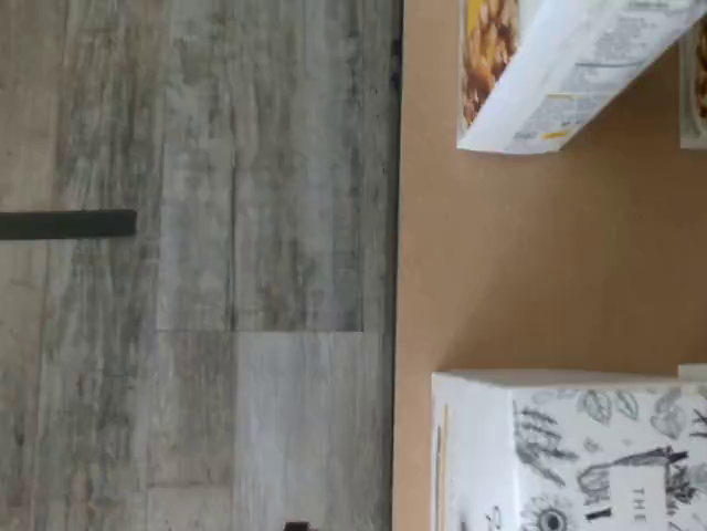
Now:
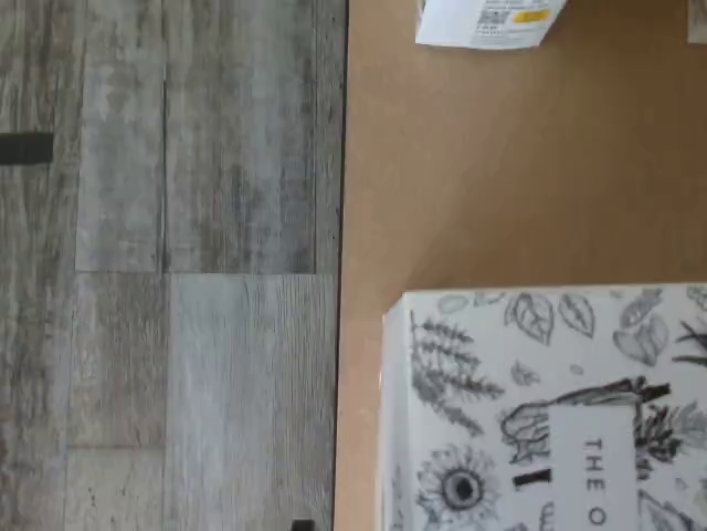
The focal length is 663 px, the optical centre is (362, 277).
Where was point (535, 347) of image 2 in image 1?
[599, 427]
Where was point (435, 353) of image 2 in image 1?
[531, 431]
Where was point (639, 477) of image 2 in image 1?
[668, 513]
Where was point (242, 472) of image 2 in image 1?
[300, 506]
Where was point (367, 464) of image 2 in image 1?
[420, 499]
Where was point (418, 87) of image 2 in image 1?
[458, 184]
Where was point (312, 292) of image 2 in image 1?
[359, 347]
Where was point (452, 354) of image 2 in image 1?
[543, 432]
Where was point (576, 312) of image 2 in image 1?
[625, 403]
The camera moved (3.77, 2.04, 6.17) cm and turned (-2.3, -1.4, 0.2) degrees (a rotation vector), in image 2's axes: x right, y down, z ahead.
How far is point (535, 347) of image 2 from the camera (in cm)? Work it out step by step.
In image 1: (599, 427)
Lens distortion: small
Corrected for the turn = (599, 427) rotated by (2.3, 1.4, -0.2) degrees = (616, 400)
Parallax in x = 616 − 535 = 81 px
Pixels from centre = 616 − 362 = 254 px
Depth = (focal length × move right − pixels from centre × move ahead) / parallax = (663 × 3.77 − 254 × 6.17) / 81 = (2499.51 − 1567.18) / 81 = 932.33 / 81 = 11.5 cm
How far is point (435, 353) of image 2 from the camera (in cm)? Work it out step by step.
In image 1: (531, 431)
Lens distortion: small
Corrected for the turn = (531, 431) rotated by (2.3, 1.4, -0.2) degrees = (547, 403)
Parallax in x = 547 − 435 = 112 px
Pixels from centre = 547 − 362 = 185 px
Depth = (focal length × move right − pixels from centre × move ahead) / parallax = (663 × 3.77 − 185 × 6.17) / 112 = (2499.51 − 1141.45) / 112 = 1358.06 / 112 = 12.1 cm
